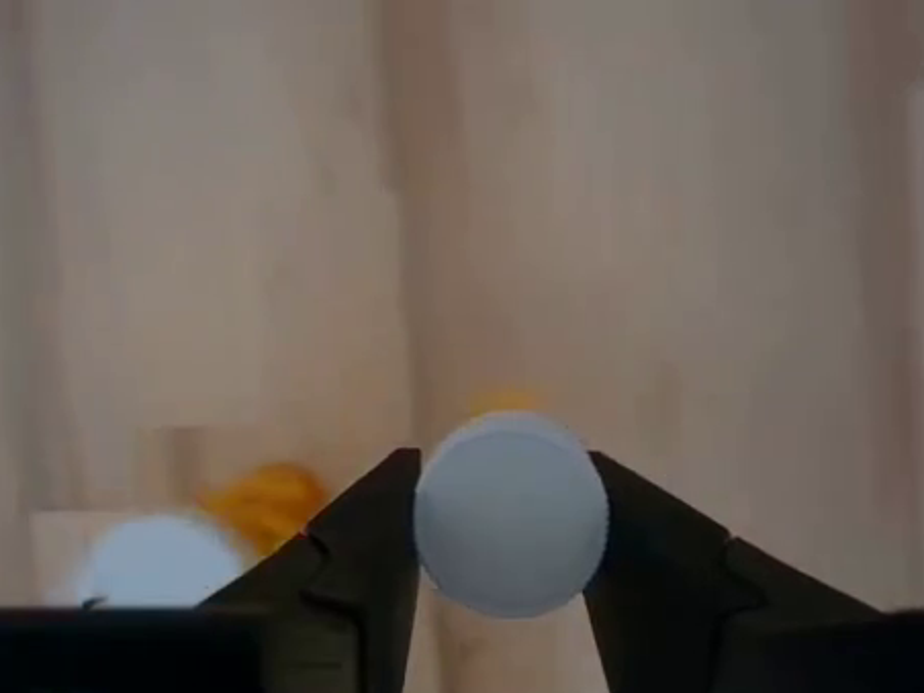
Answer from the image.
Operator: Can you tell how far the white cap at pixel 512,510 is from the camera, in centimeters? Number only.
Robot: 8.6
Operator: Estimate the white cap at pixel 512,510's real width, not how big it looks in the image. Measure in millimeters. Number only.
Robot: 25
